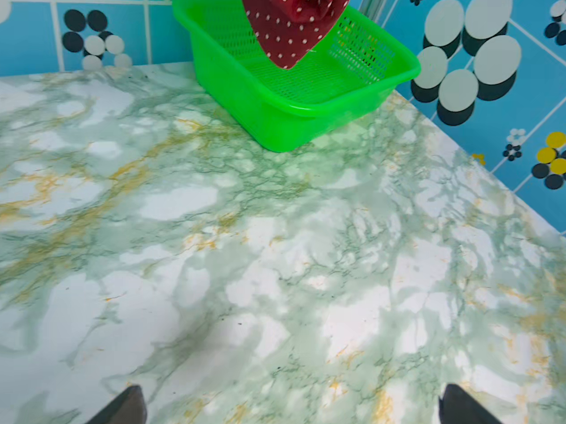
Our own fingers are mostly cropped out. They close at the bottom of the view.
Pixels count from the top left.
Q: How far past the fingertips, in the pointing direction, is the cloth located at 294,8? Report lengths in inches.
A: 7.2in
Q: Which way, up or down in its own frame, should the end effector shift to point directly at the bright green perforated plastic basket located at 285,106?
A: up
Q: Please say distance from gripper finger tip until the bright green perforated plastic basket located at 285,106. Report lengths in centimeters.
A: 32.0cm
